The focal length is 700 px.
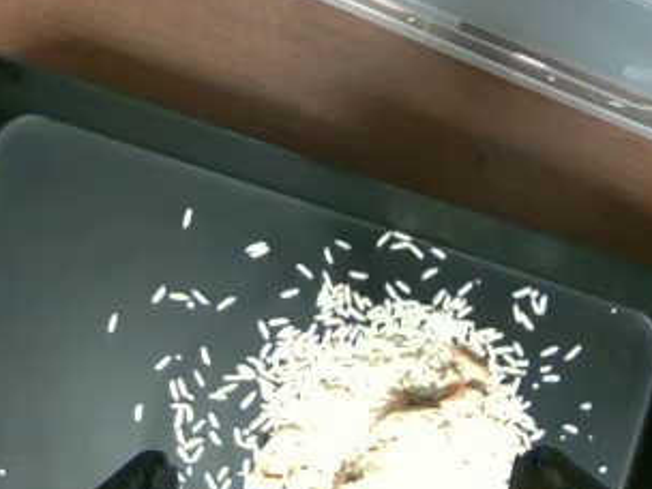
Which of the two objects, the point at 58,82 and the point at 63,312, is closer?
the point at 58,82

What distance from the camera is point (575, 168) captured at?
0.817 feet

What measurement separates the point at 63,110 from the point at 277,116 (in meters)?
0.072

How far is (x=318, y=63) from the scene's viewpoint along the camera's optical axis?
0.249m

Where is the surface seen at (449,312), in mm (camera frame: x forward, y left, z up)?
(244, -43, -24)

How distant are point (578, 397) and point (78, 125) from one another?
0.198 m

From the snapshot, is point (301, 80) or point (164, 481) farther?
point (301, 80)

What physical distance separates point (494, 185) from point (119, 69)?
0.139 metres

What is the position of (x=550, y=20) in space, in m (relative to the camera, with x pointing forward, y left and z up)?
(0.218, -0.071, 0.071)

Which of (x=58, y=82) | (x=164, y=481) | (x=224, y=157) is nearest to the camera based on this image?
(x=164, y=481)

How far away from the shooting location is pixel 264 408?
23.9cm

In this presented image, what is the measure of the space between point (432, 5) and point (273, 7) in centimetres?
5.6

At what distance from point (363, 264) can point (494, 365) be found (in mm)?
58

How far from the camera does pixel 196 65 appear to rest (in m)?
0.248

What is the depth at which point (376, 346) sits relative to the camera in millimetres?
240

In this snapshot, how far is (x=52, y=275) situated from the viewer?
241 mm

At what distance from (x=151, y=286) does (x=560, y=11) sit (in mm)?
159

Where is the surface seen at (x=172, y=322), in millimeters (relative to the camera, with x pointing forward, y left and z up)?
(241, 53, -27)

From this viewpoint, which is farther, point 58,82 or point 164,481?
point 58,82

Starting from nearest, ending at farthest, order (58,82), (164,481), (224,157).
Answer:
1. (164,481)
2. (58,82)
3. (224,157)

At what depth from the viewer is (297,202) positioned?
24.4 centimetres

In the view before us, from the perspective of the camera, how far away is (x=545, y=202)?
24.8 cm

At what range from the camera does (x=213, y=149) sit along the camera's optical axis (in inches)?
9.03
